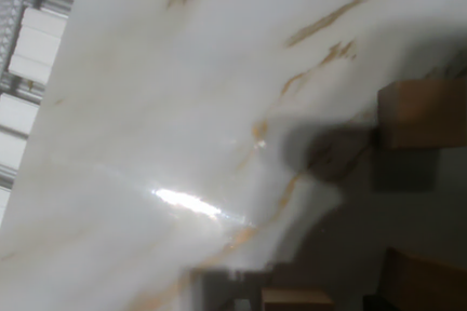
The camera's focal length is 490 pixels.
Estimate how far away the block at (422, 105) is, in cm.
20.9
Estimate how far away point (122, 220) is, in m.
0.25
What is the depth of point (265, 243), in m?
0.24
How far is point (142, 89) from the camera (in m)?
0.24
